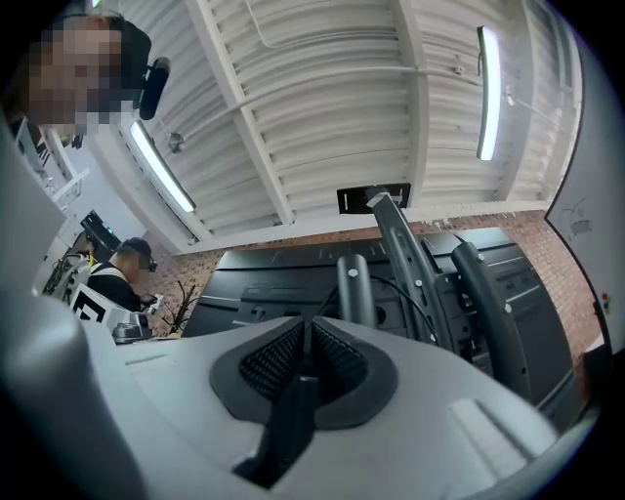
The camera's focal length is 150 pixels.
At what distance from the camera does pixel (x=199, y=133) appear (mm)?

The depth is 1064 mm.

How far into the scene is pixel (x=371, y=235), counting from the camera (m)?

Approximately 1.268 m.

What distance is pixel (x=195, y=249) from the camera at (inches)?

I'd say 76.5 in.

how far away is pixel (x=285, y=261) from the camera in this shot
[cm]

Approximately 44.3 cm.

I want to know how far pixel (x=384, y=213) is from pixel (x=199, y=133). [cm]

Straight line: 185.6 cm.

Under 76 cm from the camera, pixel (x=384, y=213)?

yes

